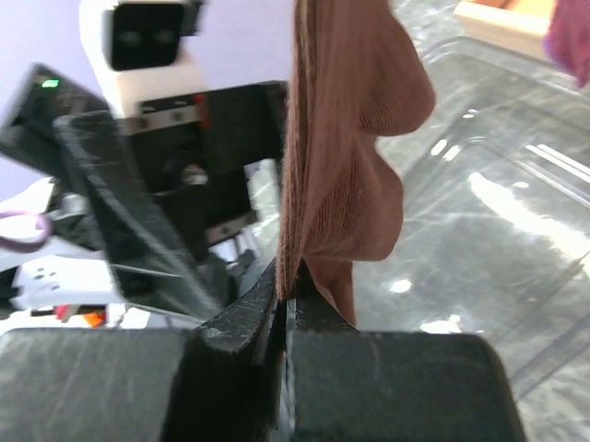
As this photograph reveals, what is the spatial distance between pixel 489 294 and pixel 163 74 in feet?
1.157

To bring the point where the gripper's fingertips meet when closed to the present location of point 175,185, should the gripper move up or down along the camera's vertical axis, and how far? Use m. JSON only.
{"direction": "up", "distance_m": 0.039}

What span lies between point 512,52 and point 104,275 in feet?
1.892

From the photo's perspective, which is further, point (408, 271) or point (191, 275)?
point (408, 271)

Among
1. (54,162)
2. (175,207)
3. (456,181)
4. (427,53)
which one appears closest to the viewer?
(175,207)

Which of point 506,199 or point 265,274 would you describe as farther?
point 506,199

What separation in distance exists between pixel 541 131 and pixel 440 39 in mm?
222

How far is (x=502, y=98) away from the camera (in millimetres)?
422

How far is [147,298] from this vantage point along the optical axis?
0.624 ft

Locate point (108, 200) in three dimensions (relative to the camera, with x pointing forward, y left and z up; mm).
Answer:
(165, 89, 9)

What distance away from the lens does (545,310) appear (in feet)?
1.079

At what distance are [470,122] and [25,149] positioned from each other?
1.461 feet

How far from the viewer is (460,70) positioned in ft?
1.559

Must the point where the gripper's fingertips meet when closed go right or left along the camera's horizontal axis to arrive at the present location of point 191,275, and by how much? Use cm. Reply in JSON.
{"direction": "left", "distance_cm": 4.4}

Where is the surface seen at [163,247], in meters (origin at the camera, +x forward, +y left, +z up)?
(0.164, 0.063, -0.013)

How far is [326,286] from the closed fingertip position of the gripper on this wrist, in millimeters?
20

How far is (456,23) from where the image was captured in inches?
19.83

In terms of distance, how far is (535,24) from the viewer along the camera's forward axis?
0.365 metres

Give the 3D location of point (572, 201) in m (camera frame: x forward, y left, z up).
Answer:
(0.340, -0.257, 0.017)

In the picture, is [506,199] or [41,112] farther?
[506,199]

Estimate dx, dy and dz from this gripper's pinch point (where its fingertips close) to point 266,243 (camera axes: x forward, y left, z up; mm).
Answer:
(503, 58, -25)

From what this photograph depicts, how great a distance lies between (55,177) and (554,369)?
1.419 ft

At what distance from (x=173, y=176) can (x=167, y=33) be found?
79 mm

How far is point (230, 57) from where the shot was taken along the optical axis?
64.2 centimetres

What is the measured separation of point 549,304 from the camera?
0.328 meters

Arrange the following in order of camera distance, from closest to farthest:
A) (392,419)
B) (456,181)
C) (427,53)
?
(392,419) < (456,181) < (427,53)

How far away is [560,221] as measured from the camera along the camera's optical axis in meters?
0.343
